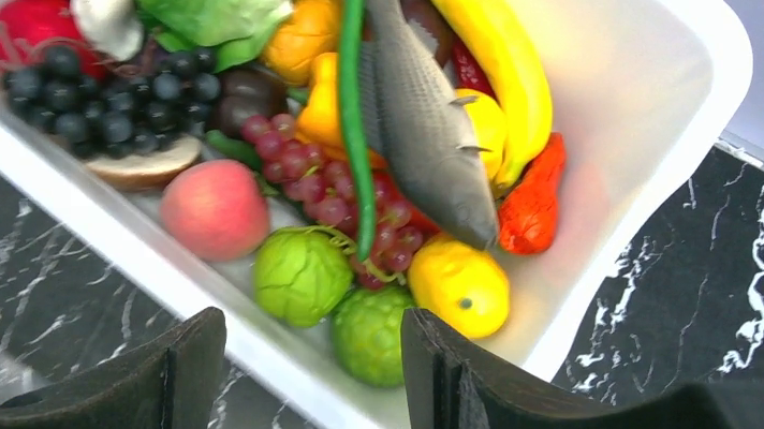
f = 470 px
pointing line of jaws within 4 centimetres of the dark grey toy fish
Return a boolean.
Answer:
false
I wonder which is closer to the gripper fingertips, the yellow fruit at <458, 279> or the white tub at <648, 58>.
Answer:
the yellow fruit
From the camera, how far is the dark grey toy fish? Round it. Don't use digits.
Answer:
twenty-nine centimetres
